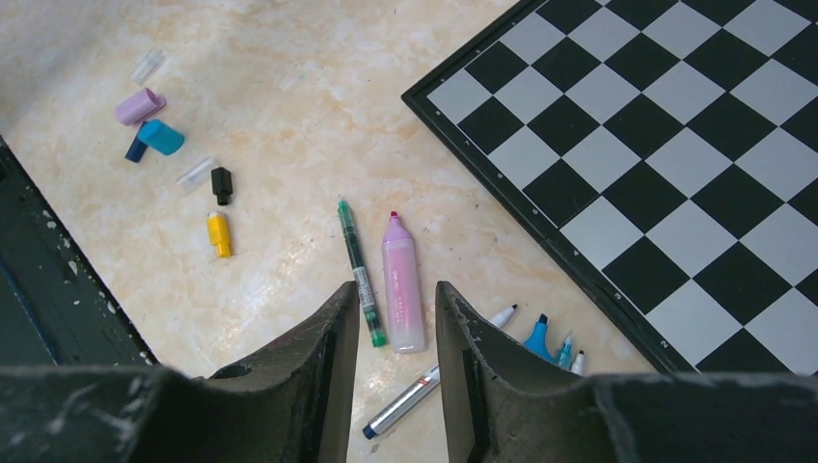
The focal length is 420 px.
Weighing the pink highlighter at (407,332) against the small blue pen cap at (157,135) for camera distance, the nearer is the pink highlighter.
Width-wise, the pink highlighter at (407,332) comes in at 23 mm.
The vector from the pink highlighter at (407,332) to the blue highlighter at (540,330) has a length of 87 mm.
